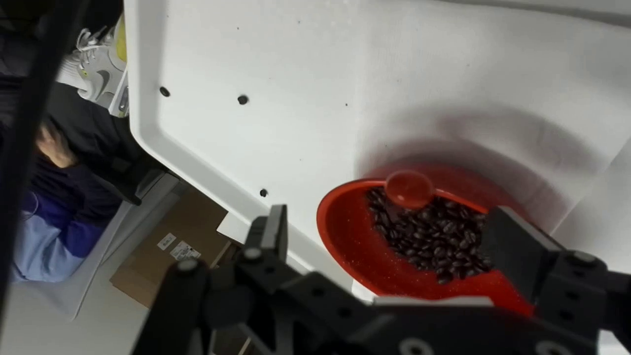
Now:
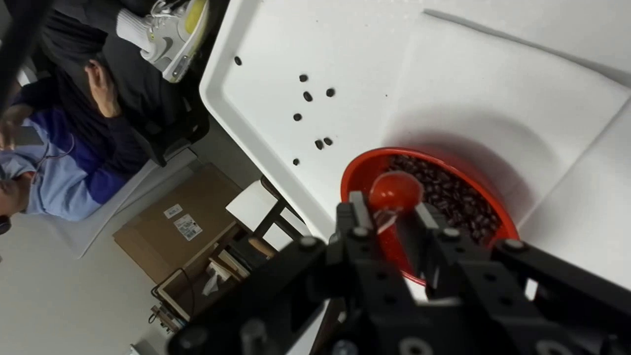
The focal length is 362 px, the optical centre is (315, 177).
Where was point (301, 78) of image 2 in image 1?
[241, 100]
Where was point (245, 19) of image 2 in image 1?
[154, 42]
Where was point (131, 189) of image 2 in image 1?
[112, 234]
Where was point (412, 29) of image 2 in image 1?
[359, 16]
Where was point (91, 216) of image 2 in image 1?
[76, 272]
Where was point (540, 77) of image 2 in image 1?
[552, 49]
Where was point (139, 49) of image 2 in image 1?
[75, 89]
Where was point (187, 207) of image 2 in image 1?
[180, 234]
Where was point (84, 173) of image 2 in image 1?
[56, 230]
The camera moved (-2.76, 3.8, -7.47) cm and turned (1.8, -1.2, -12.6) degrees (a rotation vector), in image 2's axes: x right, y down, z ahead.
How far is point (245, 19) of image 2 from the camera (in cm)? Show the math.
Match in image 1: (154, 42)
Lens distortion: small
With the camera's turn undone = (154, 42) rotated by (-1.8, 1.2, 12.6) degrees = (196, 26)
Parallax in x = 196 - 245 = -49 px
Pixels from centre = 196 - 315 = -119 px
Depth = (focal length * move right - pixels from centre * move ahead) / parallax = (362 * (-2.76) - (-119) * (-7.47)) / (-49) = (-999.12 - 888.93) / (-49) = -1888.05 / (-49) = 38.5 cm
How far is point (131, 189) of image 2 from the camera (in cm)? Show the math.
Match in image 1: (112, 234)
Lens distortion: small
With the camera's turn undone = (112, 234) rotated by (-1.8, 1.2, 12.6) degrees = (112, 200)
Parallax in x = 112 - 131 = -19 px
Pixels from centre = 112 - 315 = -203 px
Depth = (focal length * move right - pixels from centre * move ahead) / parallax = (362 * (-2.76) - (-203) * (-7.47)) / (-19) = (-999.12 - 1516.41) / (-19) = -2515.53 / (-19) = 132.4 cm
